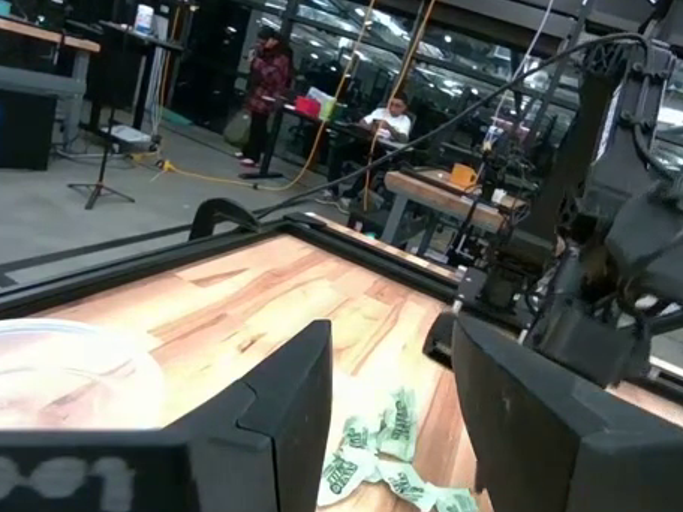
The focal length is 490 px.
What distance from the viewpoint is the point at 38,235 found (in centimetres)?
245.8

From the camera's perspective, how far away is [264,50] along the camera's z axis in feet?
14.46

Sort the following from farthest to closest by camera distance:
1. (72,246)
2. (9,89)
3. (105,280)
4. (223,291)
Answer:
1. (9,89)
2. (72,246)
3. (223,291)
4. (105,280)

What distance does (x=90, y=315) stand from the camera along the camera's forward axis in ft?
1.41

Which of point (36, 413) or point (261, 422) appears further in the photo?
point (36, 413)

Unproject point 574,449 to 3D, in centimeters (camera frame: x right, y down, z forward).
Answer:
(2.9, 2.4, 6.0)

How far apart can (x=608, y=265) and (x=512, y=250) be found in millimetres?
369

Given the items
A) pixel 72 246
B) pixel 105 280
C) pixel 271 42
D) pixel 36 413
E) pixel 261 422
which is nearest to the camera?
pixel 261 422

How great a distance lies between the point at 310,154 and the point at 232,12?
1.61 meters

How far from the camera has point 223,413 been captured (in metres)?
0.07

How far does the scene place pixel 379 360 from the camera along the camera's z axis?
51.7 cm

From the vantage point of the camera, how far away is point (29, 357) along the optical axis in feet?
0.86

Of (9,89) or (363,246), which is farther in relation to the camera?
(9,89)

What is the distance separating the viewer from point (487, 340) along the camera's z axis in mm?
91

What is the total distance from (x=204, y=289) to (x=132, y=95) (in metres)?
4.18

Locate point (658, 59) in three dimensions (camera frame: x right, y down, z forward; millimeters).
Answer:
(305, -190, 454)

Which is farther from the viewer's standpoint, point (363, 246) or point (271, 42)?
point (271, 42)

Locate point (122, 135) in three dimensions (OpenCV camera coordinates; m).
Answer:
(-1.681, -0.925, 3.749)

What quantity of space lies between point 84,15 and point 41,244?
2150 mm

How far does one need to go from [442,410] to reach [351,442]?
12.2 cm

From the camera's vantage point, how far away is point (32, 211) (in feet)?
8.88

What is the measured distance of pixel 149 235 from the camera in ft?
9.46

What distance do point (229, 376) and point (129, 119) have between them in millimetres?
4385
